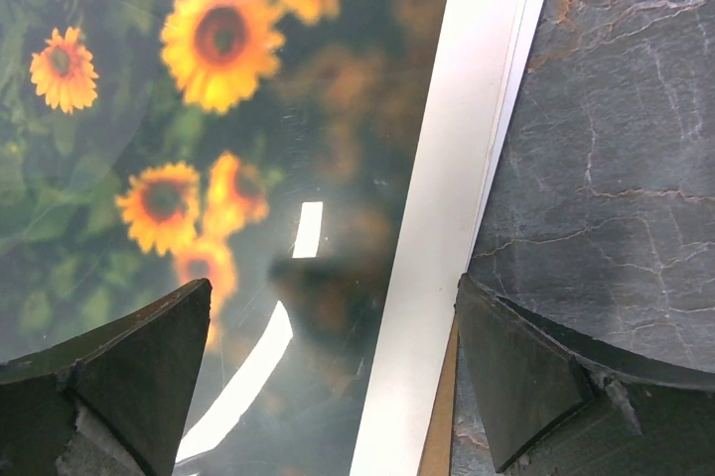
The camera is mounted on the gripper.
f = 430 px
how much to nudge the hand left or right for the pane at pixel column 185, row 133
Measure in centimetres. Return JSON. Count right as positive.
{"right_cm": -6}
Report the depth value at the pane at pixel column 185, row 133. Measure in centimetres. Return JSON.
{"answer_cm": 18}
